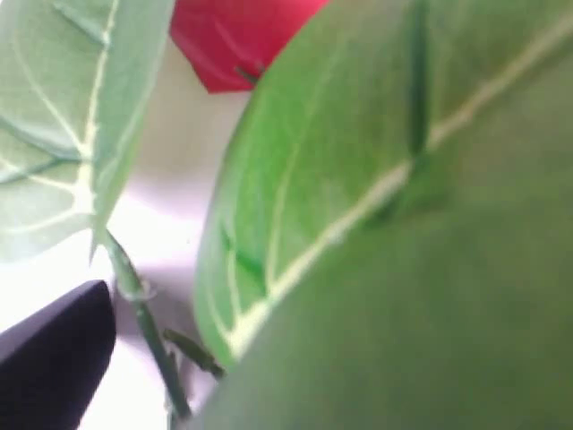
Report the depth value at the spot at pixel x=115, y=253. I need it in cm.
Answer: Looks like 12 centimetres.
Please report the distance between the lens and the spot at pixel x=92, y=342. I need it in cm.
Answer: That's 11 centimetres.
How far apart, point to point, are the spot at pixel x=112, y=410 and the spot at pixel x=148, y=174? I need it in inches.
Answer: Just about 3 inches.
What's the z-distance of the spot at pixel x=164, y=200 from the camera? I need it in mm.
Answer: Somewhere near 117 millimetres.
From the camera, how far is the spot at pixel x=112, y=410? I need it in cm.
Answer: Its depth is about 13 centimetres.
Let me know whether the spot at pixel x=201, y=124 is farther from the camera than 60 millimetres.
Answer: Yes
